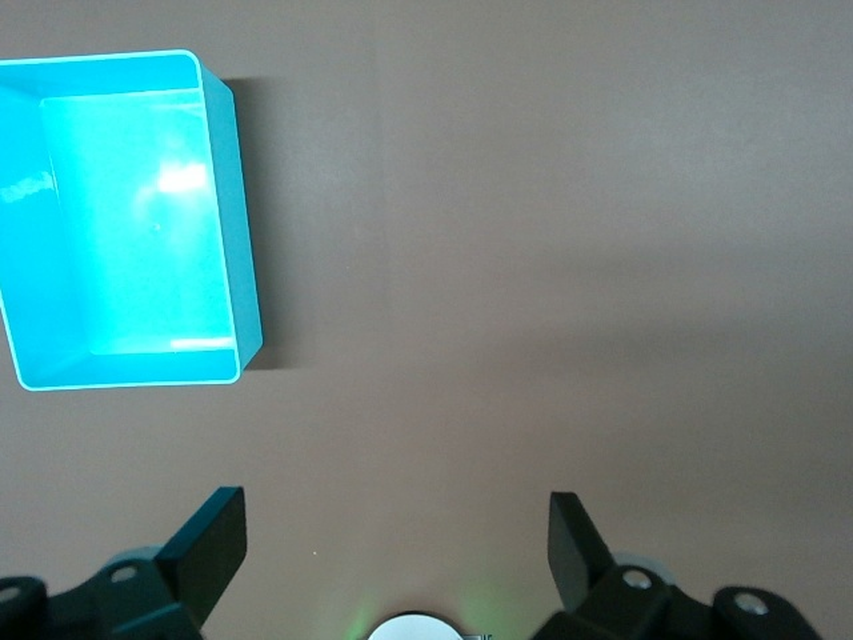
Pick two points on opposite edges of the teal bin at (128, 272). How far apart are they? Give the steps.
Real size: about 32.4 cm
Edge pixels: (115, 55), (134, 384)
Size in pixels = sqrt((134 - 115)^2 + (384 - 55)^2) = 330 px
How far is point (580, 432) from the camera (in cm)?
64.7
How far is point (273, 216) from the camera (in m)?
0.594
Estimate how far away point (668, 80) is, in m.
0.553
